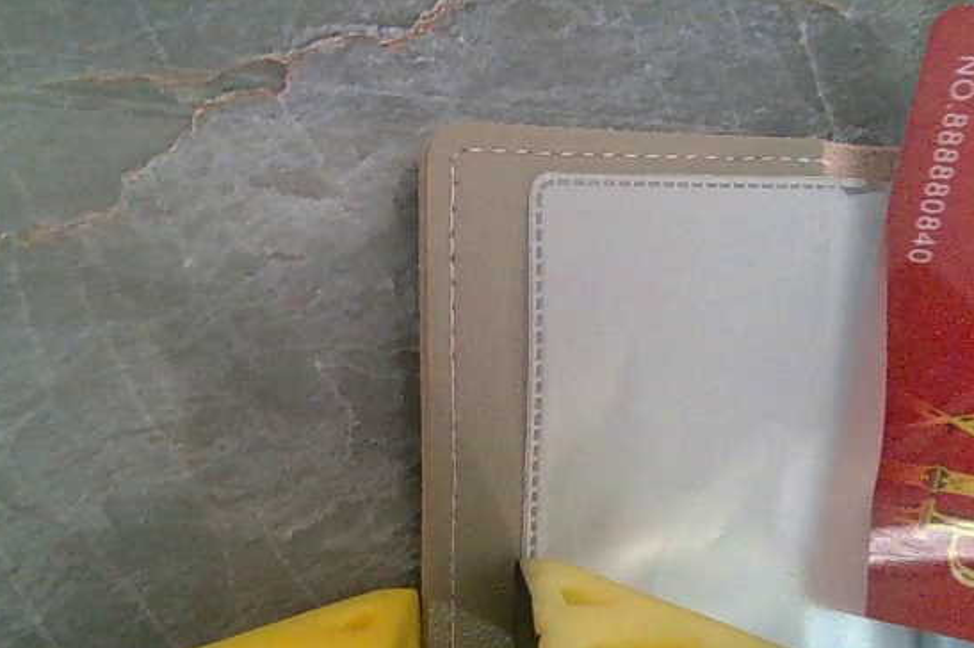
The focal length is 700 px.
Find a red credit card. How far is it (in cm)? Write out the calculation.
Position in the image: (951, 533)
Endpoints: (949, 11), (949, 634)
Size in pixels = 634 - 11 = 623 px
Real size ≈ 8.6 cm
Depth = focal length * real size / size in pixels = 700 * 8.6 / 623 = 9.7 cm
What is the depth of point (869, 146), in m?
0.105
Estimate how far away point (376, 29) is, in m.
0.092
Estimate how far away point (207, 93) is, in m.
0.088
